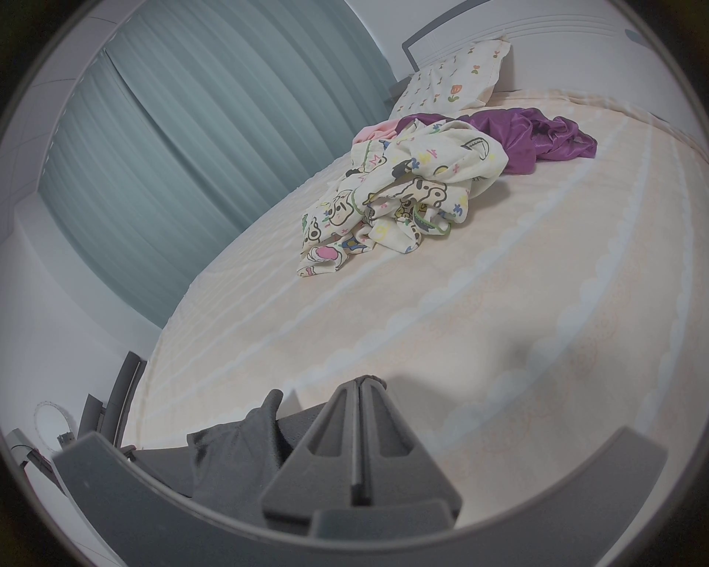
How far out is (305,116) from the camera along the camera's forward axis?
1.021m

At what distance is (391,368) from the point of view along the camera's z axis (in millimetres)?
121

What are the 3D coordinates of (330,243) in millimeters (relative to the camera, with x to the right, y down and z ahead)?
(-28, -48, 224)

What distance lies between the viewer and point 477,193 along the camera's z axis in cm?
16.0

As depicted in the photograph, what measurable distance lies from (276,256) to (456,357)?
0.379 metres

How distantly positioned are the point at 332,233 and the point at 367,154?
175mm

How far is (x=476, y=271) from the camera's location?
0.133 meters

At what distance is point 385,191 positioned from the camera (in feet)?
0.561

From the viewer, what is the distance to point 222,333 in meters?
0.299

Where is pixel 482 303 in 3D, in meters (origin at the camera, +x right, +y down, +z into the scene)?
(0.088, 0.013, 0.115)

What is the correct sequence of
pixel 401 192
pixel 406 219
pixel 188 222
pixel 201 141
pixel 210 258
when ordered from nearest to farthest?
pixel 401 192, pixel 406 219, pixel 201 141, pixel 188 222, pixel 210 258

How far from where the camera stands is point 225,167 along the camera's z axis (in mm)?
1068

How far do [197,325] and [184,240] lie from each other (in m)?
1.386

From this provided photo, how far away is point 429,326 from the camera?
12.7cm

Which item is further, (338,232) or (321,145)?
(321,145)

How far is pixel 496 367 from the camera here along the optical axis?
0.288 ft

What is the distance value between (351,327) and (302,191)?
81.9 cm

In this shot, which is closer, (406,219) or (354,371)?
(354,371)

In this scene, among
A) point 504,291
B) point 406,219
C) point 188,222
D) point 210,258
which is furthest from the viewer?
point 210,258

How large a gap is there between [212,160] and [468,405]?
169.0 cm

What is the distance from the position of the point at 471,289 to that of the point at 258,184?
1523 millimetres

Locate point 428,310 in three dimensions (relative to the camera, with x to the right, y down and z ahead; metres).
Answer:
(0.055, 0.020, 0.135)

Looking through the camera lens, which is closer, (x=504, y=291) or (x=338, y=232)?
(x=504, y=291)
